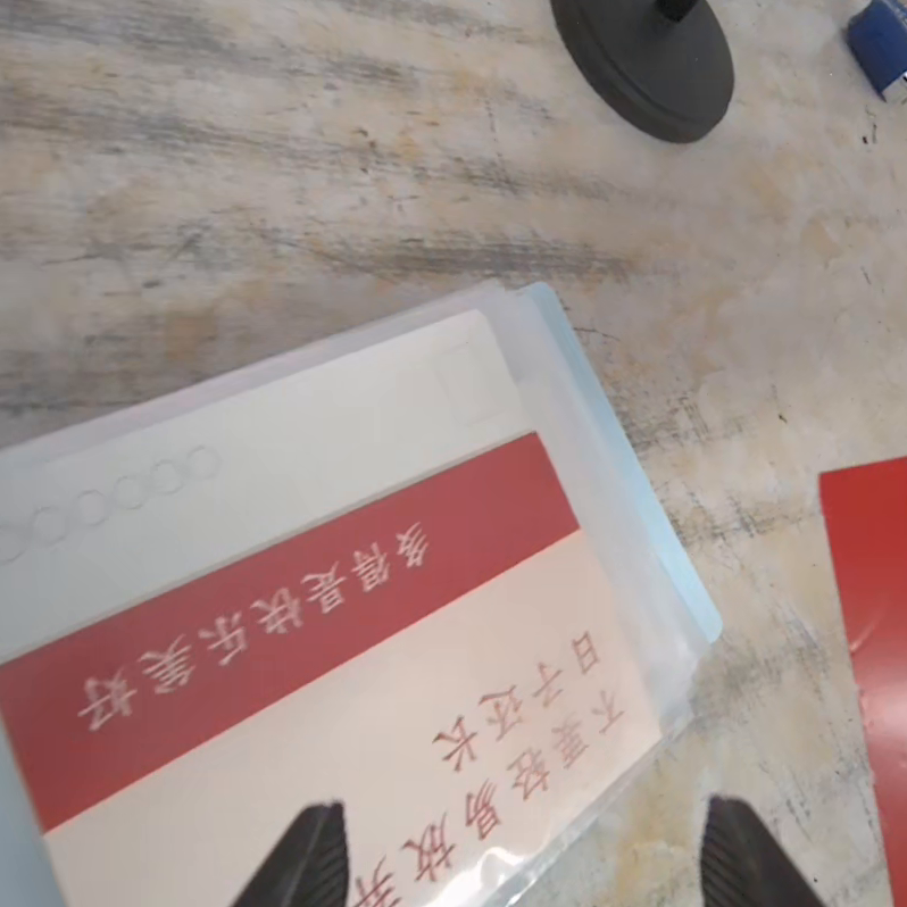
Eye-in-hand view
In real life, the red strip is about 6 in long.
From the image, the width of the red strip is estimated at 1 in.
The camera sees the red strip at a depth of 8 in.
